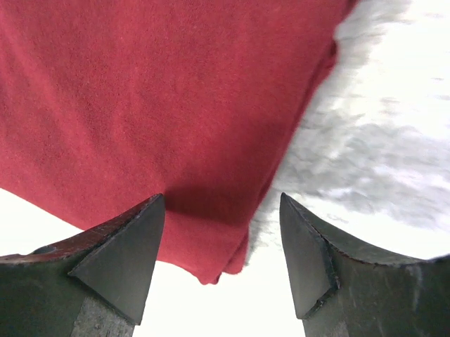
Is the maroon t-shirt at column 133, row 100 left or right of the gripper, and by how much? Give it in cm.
4.8 centimetres left
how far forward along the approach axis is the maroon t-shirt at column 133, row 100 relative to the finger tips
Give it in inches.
1.7 inches
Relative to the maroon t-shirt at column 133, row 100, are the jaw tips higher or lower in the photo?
lower
